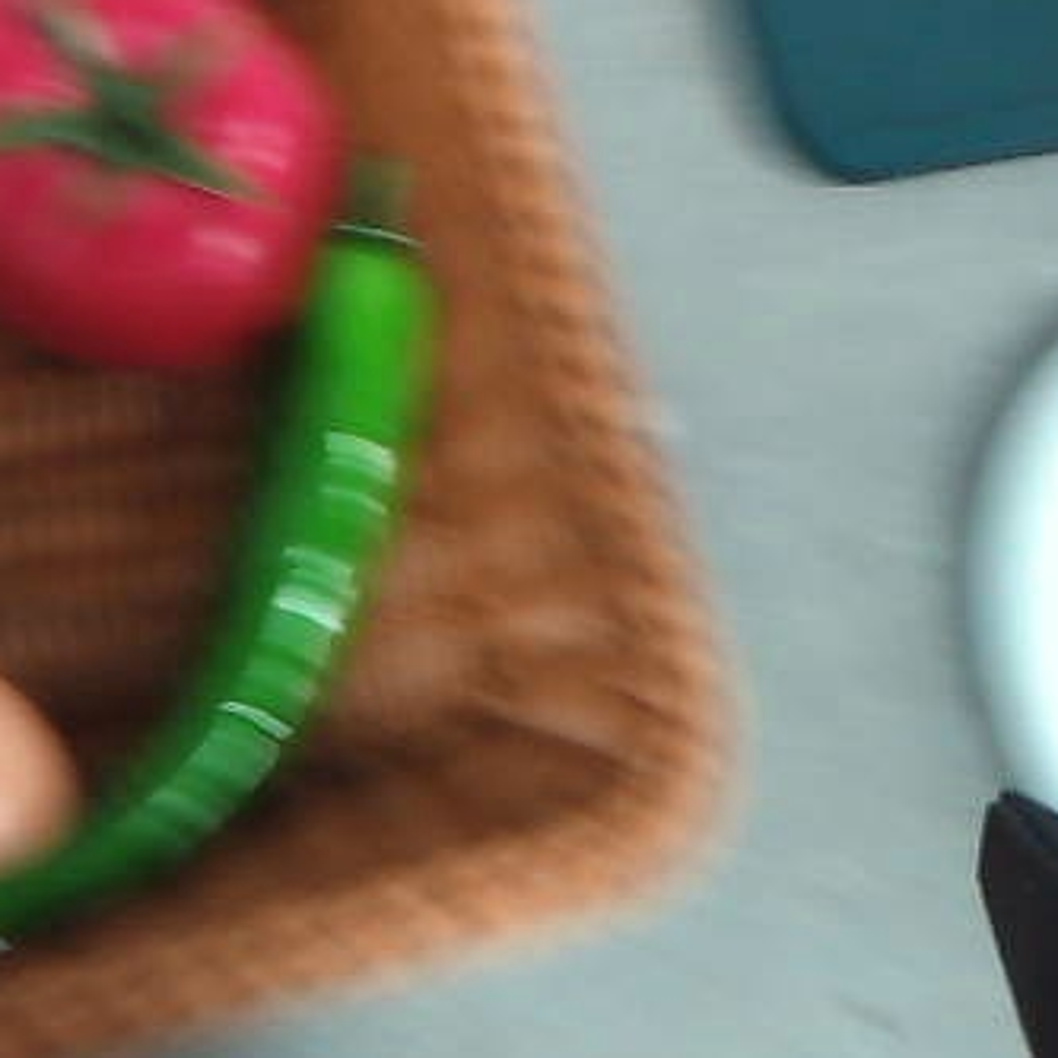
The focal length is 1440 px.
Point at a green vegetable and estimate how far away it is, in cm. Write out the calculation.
Location: (328, 500)
Endpoints: (59, 922), (427, 284)
Apparent size = √((427 − 59)² + (922 − 284)²) = 737 px
Real size ≈ 14.6 cm
Depth = focal length × real size / apparent size = 1440 × 14.6 / 737 = 28.5 cm
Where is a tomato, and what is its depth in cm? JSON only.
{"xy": [119, 144], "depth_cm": 26.0}
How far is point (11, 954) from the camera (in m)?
0.254
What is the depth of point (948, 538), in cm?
34.7
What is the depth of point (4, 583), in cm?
31.0
